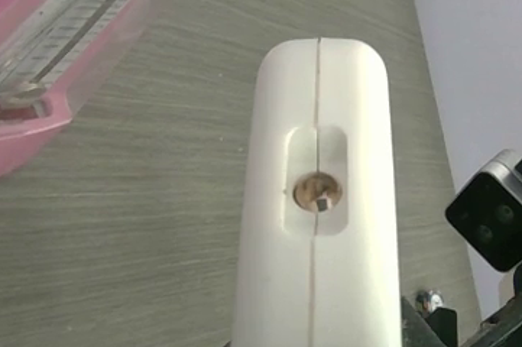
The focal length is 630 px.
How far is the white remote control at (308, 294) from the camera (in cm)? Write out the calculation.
True size ≈ 1.7 cm
Endpoints: (236, 294), (399, 294)
Apparent size = 399 - 236 = 163 px
Distance = focal length × true size / apparent size = 630 × 1.7 / 163 = 6.6 cm
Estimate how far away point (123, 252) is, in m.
0.405
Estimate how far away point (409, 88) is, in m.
0.815
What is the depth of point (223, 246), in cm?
48.1
